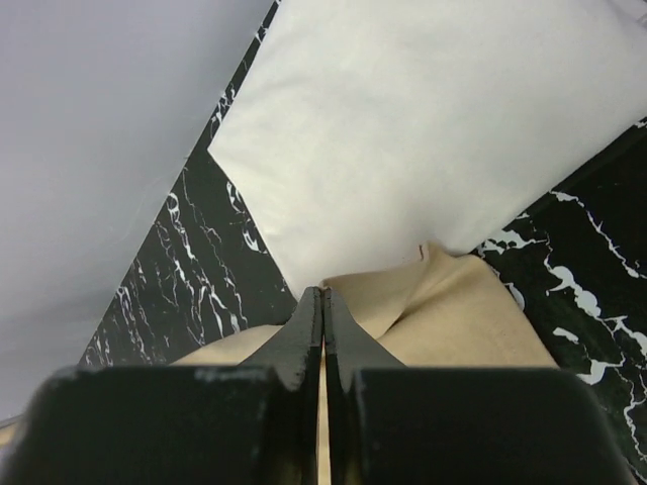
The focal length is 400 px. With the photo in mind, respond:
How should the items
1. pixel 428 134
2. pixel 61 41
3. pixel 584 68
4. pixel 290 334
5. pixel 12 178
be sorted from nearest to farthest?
pixel 290 334 < pixel 584 68 < pixel 428 134 < pixel 61 41 < pixel 12 178

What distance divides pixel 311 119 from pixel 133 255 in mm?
387

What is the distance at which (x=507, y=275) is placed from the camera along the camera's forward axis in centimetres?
21.2

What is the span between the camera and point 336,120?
0.256m

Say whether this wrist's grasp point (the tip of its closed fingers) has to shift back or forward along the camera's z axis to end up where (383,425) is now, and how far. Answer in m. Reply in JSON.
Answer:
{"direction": "back", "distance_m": 0.118}

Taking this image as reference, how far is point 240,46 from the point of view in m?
0.346

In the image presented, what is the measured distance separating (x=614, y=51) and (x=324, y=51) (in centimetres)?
16.6

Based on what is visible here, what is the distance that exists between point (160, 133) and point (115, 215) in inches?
5.19

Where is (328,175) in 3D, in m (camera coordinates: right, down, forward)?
(0.000, -0.048, 0.265)

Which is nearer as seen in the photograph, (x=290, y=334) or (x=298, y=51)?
(x=290, y=334)

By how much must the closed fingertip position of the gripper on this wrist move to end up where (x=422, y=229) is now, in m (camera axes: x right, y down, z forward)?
(0.054, -0.029, 0.069)

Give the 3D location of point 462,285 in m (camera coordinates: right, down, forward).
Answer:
(0.075, 0.021, 0.218)

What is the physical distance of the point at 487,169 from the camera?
0.188 metres

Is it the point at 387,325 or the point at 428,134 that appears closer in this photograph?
the point at 428,134

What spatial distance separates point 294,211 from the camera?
0.295 metres

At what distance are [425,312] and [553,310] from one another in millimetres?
66

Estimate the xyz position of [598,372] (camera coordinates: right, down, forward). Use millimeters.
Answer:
(129, 60, 186)

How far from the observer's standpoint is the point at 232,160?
1.124 feet

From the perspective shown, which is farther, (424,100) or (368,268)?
(368,268)

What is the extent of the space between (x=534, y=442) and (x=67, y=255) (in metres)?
0.555

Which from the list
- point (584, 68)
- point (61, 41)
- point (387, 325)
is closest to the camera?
point (584, 68)

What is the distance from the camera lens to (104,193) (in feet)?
1.370

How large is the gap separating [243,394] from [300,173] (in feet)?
0.857

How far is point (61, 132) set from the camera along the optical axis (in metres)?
0.333

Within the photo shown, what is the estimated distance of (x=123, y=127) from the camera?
14.16 inches

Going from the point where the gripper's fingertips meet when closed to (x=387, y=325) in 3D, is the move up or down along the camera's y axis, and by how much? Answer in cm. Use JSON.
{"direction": "down", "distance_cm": 2.8}

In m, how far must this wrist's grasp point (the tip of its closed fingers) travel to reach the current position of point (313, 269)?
0.135
